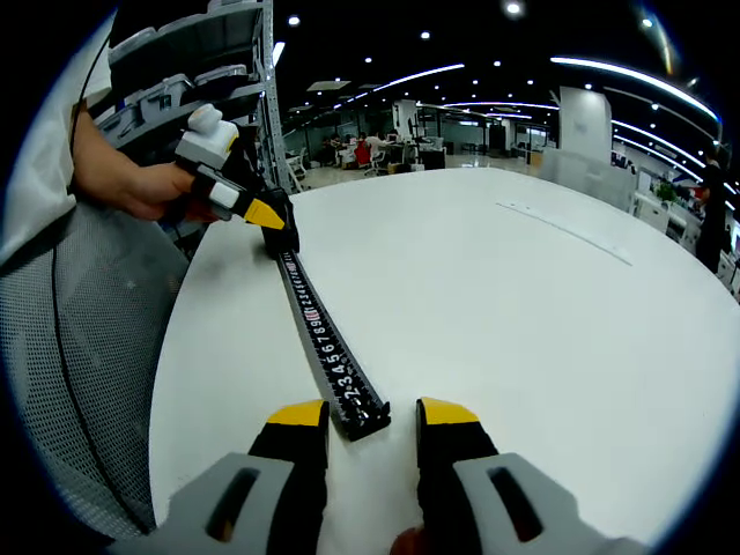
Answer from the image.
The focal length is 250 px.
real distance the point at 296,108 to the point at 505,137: 563.0 cm
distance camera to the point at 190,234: 88.8 cm
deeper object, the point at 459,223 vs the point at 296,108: The point at 296,108
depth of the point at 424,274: 24.1 cm
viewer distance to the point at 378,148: 459.8 cm
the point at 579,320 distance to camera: 15.9 cm
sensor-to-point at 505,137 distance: 502.5 cm
